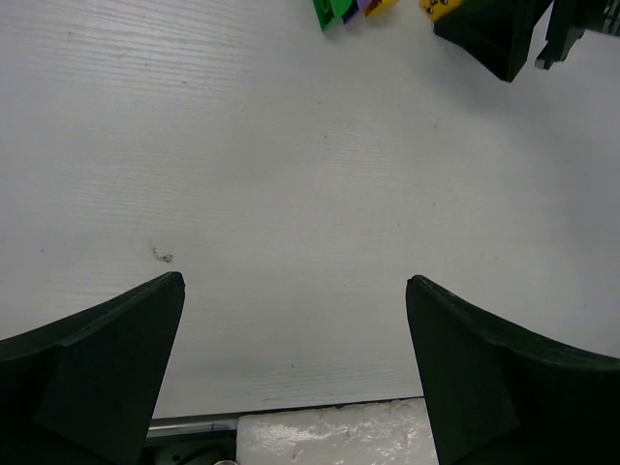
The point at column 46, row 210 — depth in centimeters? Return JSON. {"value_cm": 26.2}
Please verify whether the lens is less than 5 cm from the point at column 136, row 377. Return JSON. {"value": false}
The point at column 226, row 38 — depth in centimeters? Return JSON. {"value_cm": 27.2}
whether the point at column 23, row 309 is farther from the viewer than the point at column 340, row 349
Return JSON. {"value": false}
